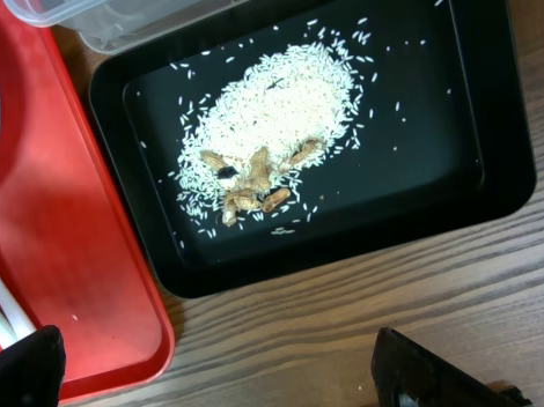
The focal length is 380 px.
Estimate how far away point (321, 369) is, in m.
0.334
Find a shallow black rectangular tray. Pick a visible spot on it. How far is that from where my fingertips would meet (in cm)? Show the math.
Where the fingertips would meet: pixel (216, 345), depth: about 9.5 cm
Shallow black rectangular tray: pixel (499, 174), depth: about 26.8 cm
Forward = object depth - fingertip depth = 26.8 - 9.5 = 17.3 cm
Right of the fingertips: about 20.3 cm
Down from the fingertips: about -5.9 cm
Straight-line distance = sqrt(forward^2 + right^2 + down^2) = sqrt(17.3^2 + 20.3^2 + (-5.9)^2) = 27.3 cm
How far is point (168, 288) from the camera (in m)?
0.292
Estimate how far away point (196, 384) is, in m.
0.353
